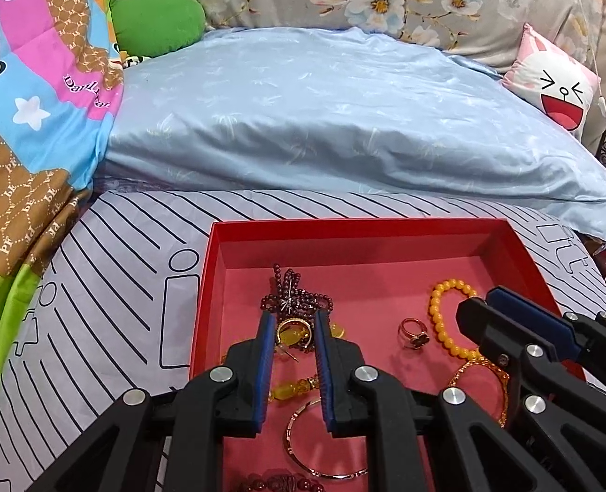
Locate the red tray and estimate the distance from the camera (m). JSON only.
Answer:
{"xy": [354, 228], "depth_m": 0.196}

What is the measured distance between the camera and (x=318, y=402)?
0.505 ft

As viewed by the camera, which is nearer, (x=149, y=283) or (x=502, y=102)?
(x=149, y=283)

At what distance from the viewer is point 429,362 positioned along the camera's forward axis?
0.172m

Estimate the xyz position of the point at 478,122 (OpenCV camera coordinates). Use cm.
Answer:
(31.0, -21.5, 40.4)

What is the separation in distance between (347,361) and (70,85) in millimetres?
537

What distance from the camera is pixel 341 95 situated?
390 mm

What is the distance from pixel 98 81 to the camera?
0.345 metres

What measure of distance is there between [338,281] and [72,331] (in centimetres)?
21.6

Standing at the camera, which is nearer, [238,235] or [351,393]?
[351,393]

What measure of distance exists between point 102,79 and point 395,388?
590mm

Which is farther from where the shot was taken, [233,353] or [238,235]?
[238,235]

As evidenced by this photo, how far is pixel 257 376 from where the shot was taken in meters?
0.079

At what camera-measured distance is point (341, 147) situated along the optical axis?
336 millimetres

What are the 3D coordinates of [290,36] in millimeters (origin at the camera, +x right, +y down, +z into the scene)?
(-32, -666, 741)

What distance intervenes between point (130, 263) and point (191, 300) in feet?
0.233

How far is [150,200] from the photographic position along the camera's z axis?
0.880 feet

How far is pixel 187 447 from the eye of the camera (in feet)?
0.159
